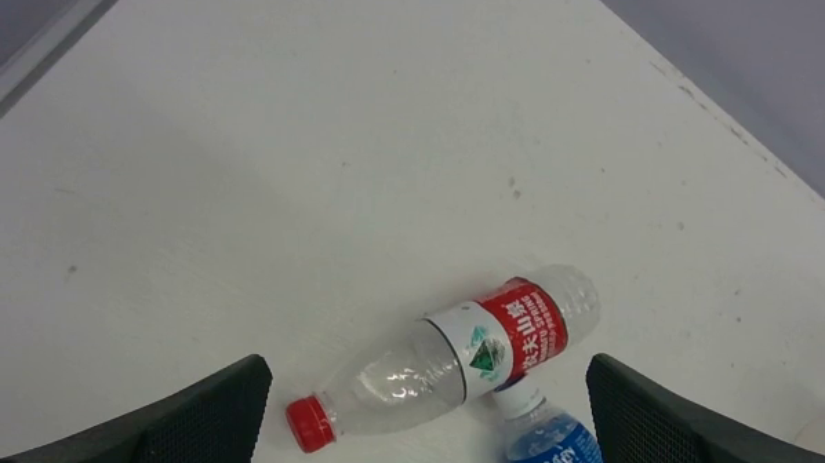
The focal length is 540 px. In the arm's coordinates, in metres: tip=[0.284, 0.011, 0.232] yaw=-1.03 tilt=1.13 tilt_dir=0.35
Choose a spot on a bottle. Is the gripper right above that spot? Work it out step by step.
Bottle: at (458, 353)
Where the gripper would land: (313, 420)
Error right in the picture ≈ 0.082 m
Error up in the picture ≈ 0.042 m
Picture right, in the arm's axes = (cos(yaw), sin(yaw)) = (cos(-1.03), sin(-1.03)) = (0.515, -0.857)
Picture up, in the arm's axes = (-sin(yaw), cos(yaw)) = (0.857, 0.515)
Move = error right * picture right + error up * picture up = 0.082 * (0.515, -0.857) + 0.042 * (0.857, 0.515) = (0.078, -0.049) m
Goal = tip + move = (0.284, 0.011) + (0.078, -0.049) = (0.362, -0.038) m
Length of the move = sqrt(0.078^2 + (-0.049)^2) = 0.092 m
Lined up (within 0.02 m)? 0.092 >= 0.02, so no
